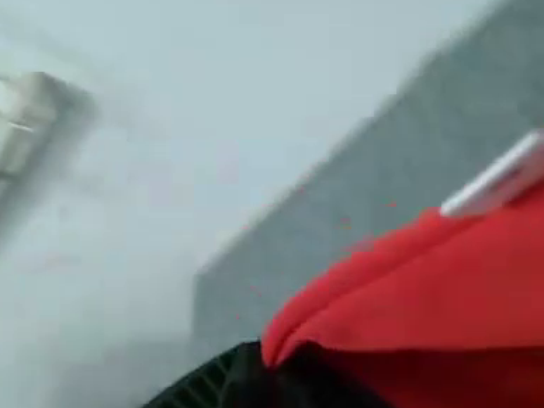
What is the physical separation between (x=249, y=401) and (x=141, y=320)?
2.551 ft

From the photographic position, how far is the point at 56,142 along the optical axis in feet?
2.196

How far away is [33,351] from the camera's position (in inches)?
36.53

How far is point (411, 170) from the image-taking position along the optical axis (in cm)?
52.6

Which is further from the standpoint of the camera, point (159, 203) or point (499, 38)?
point (159, 203)

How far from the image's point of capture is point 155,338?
35.27 inches

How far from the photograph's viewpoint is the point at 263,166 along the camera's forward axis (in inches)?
26.64

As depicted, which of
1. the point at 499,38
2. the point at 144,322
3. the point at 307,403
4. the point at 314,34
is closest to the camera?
the point at 307,403

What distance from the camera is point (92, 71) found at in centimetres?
61.2

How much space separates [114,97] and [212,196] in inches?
5.85

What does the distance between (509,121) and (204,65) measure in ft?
0.928

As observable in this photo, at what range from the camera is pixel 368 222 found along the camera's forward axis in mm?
539

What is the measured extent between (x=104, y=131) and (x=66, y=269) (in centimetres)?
22.9

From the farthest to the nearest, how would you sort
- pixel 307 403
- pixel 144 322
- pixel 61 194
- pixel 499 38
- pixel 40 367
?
pixel 40 367 → pixel 144 322 → pixel 61 194 → pixel 499 38 → pixel 307 403

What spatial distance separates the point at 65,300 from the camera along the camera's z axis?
845 millimetres

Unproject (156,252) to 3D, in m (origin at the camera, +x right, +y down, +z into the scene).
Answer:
(-0.139, 0.059, 0.774)

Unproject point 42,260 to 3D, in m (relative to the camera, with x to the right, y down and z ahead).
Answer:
(-0.280, 0.071, 0.792)

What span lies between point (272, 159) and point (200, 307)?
19.9cm

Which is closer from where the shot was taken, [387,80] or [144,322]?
[387,80]

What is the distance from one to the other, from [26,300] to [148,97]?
0.377 m

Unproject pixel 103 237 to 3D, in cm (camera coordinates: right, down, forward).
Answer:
(-19.9, 4.0, 76.1)

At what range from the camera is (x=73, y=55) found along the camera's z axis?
603mm

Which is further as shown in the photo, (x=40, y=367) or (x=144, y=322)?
(x=40, y=367)
